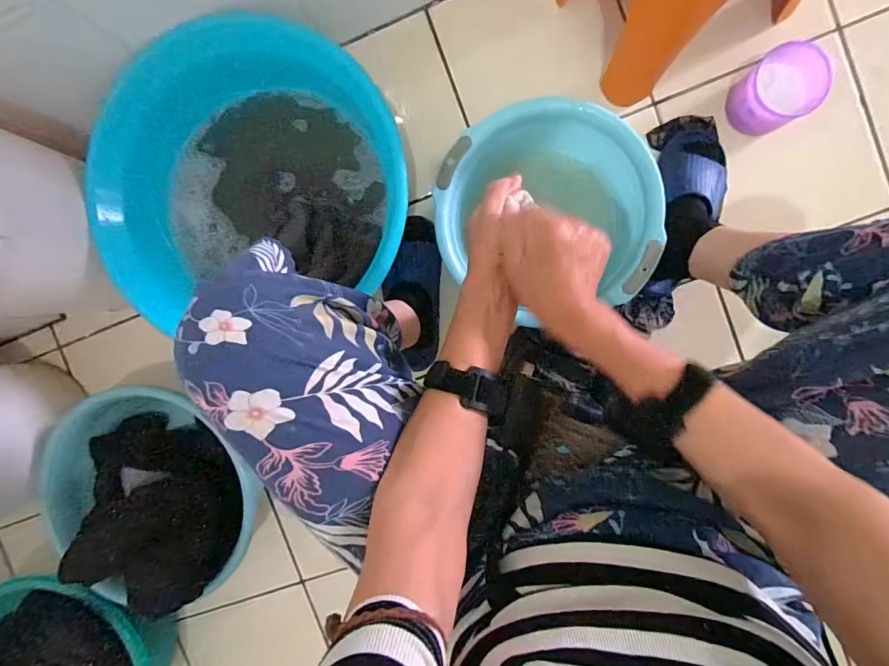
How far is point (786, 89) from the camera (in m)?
0.608
